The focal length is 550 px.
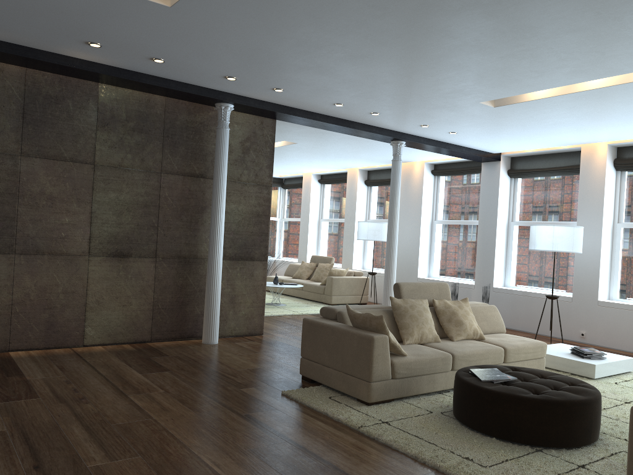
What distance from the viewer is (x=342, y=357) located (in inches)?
185

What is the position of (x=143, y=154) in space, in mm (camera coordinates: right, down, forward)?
(-2001, -959, 6325)

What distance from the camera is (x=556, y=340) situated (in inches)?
332

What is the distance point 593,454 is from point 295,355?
3308mm

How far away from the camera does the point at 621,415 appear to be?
4.60m

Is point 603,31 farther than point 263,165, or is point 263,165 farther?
point 263,165

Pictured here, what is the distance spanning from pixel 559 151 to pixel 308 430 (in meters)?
7.08

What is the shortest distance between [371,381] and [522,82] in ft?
10.7

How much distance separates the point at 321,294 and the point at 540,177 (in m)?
4.71

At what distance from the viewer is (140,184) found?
6322 mm

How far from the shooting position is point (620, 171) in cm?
831

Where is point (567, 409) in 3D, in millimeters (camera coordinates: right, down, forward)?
(1692, 1158, 3700)

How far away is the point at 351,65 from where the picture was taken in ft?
17.0

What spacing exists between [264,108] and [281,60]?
1.62 m

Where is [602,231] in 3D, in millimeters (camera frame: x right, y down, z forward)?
(4252, -87, 8152)

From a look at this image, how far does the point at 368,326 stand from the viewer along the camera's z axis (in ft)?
15.1

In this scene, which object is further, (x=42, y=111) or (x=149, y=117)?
(x=149, y=117)

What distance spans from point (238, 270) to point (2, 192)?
111 inches

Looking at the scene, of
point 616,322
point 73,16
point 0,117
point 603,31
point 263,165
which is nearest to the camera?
point 603,31

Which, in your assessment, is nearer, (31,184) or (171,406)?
(171,406)

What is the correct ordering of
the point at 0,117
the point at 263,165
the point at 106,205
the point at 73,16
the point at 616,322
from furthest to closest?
1. the point at 616,322
2. the point at 263,165
3. the point at 106,205
4. the point at 0,117
5. the point at 73,16

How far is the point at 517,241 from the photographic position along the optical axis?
9651 mm

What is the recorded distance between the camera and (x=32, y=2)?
4.15m
